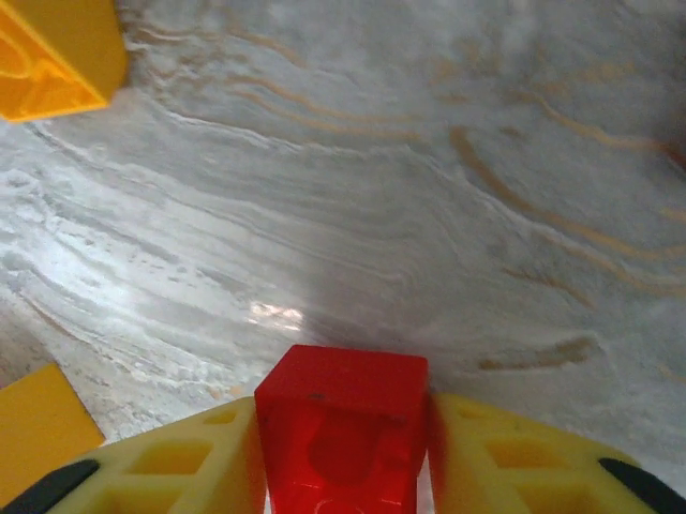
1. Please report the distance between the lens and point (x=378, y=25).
0.079 m.
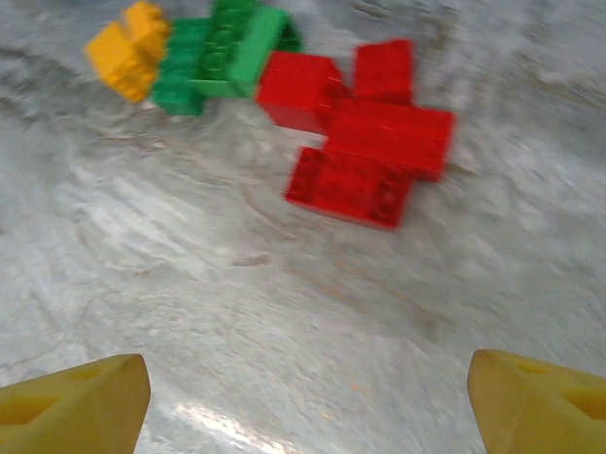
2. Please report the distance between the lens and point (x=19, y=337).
0.274 m.
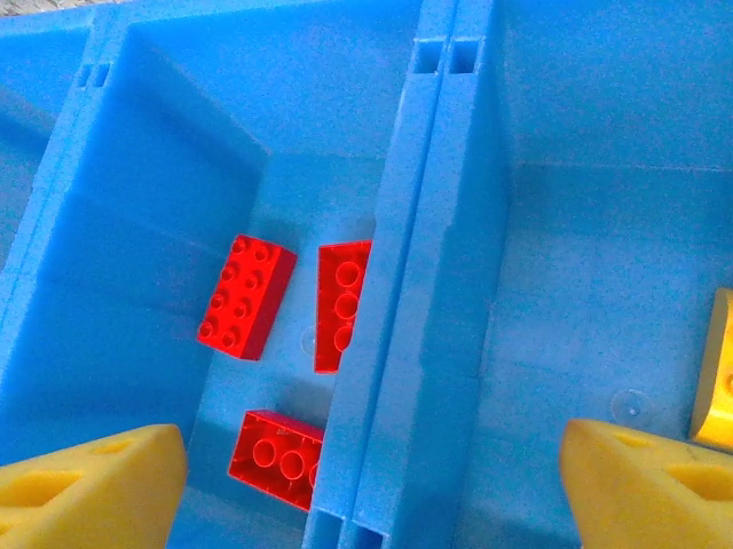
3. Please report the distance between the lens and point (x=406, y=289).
0.117 m.
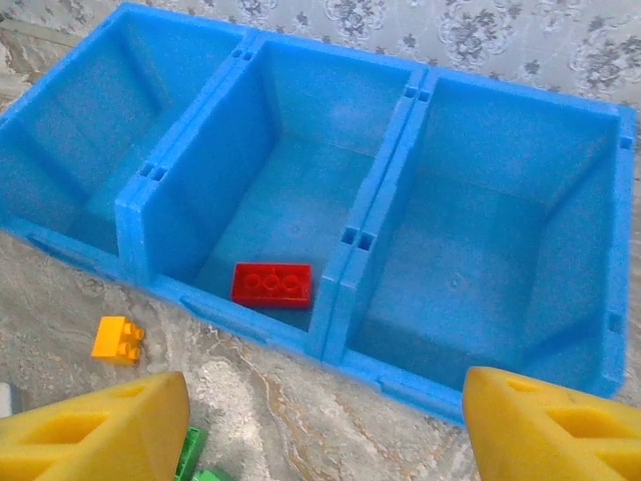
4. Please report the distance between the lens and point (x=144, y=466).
0.073 m.
